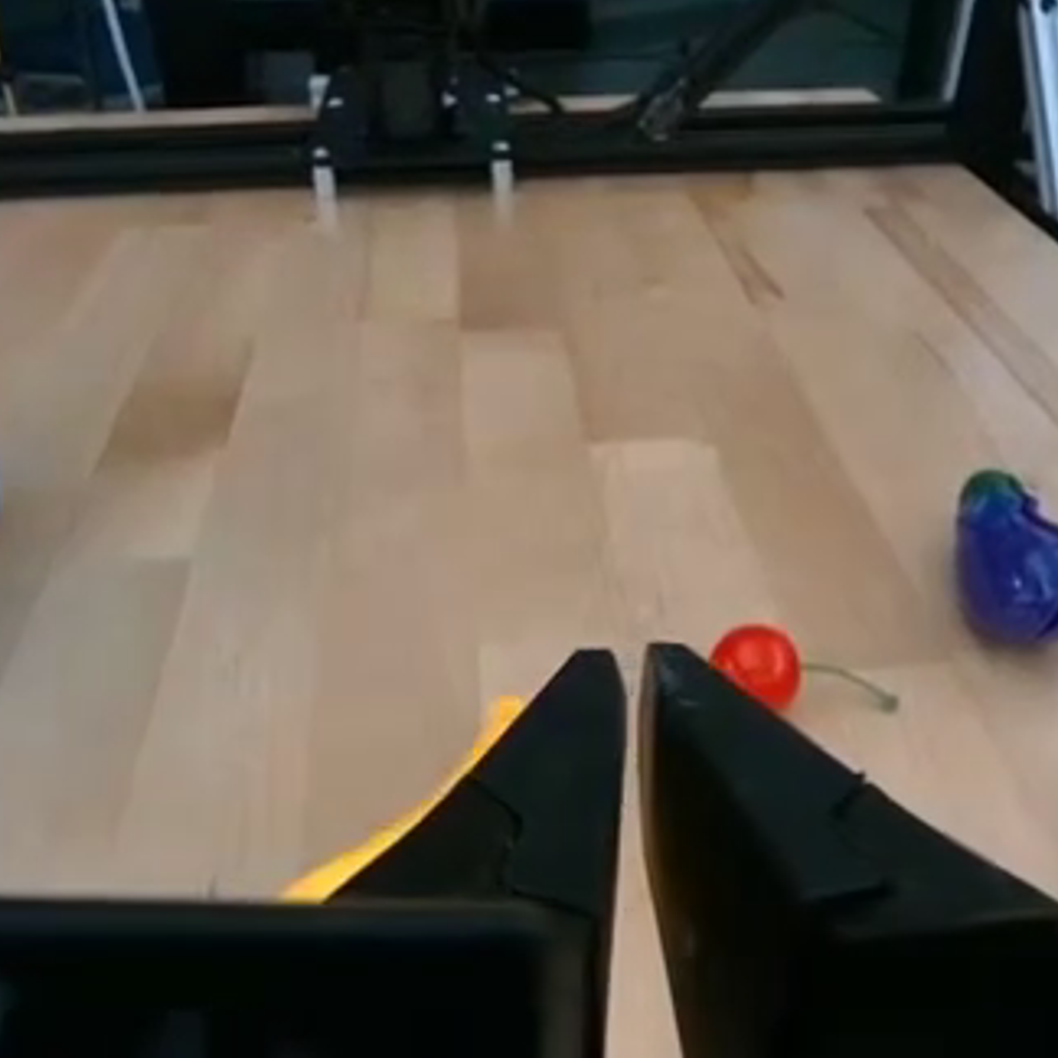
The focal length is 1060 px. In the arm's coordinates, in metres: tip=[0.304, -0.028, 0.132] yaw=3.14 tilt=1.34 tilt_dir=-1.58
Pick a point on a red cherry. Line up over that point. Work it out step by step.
Red cherry: pixel (755, 657)
Going straight down, the gripper lands: below the picture
Offset right in the picture ≈ 0.049 m
Offset up in the picture ≈ 0.137 m
Picture right, in the arm's axes = (cos(yaw), sin(yaw)) = (cos(3.14), sin(3.14)) = (-1.000, 0.002)
Picture up, in the arm's axes = (-sin(yaw), cos(yaw)) = (-0.002, -1.000)
Move = offset right · picture right + offset up · picture up = 0.049 · (-1.000, 0.002) + 0.137 · (-0.002, -1.000) = (-0.049, -0.137) m
New position = tip + move = (0.304, -0.028) + (-0.049, -0.137) = (0.255, -0.165) m
Distance to move = √((-0.049)² + (-0.137)²) = 0.145 m
Lined up before the move (within 0.02 m)? 0.145 ≥ 0.02, so no
